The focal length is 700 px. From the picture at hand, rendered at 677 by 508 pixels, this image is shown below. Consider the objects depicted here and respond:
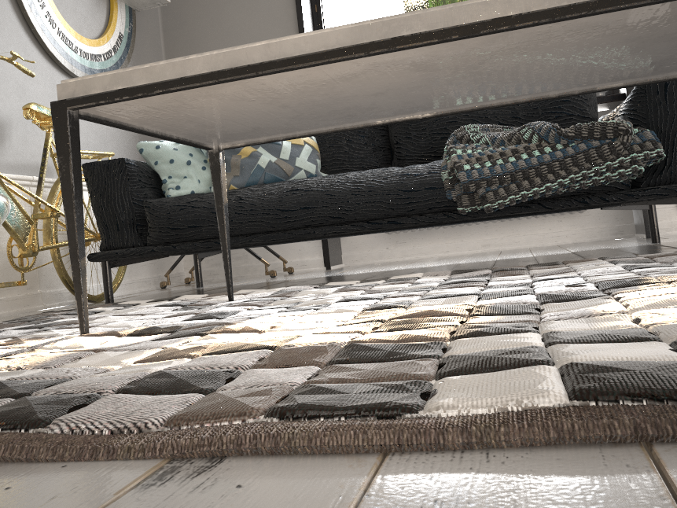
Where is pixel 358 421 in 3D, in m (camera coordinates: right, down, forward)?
(0.01, 0.12, 0.49)

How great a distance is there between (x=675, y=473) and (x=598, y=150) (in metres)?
1.97

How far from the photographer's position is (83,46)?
3.52 m

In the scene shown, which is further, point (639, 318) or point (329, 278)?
point (329, 278)

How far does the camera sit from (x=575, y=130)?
223 cm

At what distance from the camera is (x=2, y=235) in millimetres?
2897

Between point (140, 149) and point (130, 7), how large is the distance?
162 cm

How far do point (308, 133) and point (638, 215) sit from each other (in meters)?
2.66

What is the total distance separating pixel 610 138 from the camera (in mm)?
2198

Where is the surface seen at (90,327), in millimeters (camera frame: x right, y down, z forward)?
(-542, 160, 1515)

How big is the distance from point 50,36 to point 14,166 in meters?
0.71

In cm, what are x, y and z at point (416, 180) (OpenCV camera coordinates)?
(27, -25, 239)

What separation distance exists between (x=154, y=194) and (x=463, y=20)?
198 centimetres

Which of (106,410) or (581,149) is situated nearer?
(106,410)

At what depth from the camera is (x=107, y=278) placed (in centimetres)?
273

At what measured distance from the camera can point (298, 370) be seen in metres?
0.70

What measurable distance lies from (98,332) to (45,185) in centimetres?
212

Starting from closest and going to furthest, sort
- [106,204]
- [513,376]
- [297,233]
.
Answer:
[513,376] → [297,233] → [106,204]

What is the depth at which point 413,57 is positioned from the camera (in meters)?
1.23

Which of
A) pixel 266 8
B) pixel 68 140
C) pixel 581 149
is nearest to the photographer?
pixel 68 140

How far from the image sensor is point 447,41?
111cm

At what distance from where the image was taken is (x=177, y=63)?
48.3 inches

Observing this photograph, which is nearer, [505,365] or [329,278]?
[505,365]
